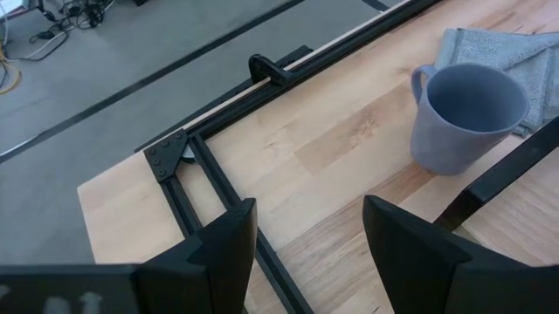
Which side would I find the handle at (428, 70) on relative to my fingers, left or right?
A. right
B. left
A.

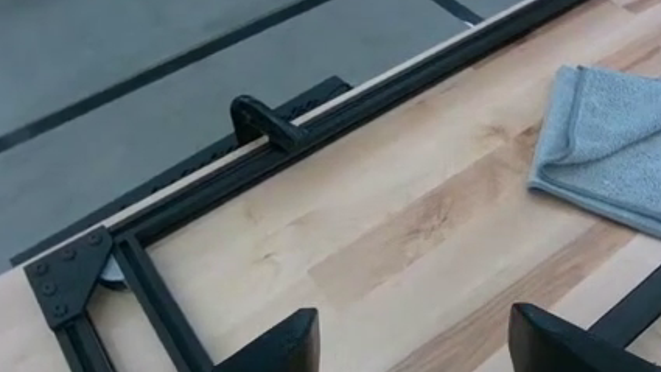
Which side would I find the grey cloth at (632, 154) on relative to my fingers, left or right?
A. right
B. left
A.

